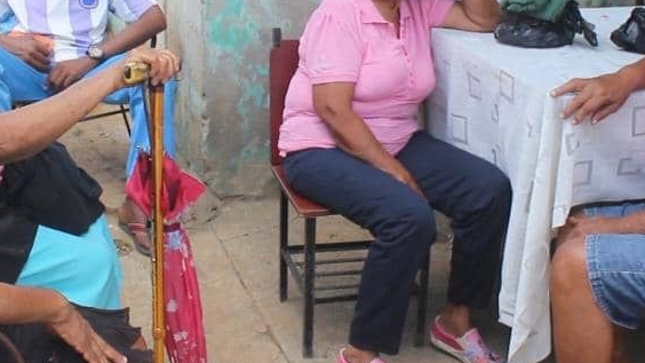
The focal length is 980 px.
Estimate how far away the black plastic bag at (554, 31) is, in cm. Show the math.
Endpoints: (494, 32), (594, 28)
True size ≈ 32.0 cm
Size in pixels = √((594 - 494)² + (32 - 28)²) = 100 px
Depth = focal length · true size / size in pixels = 980 · 32.0 / 100 = 313.6 cm
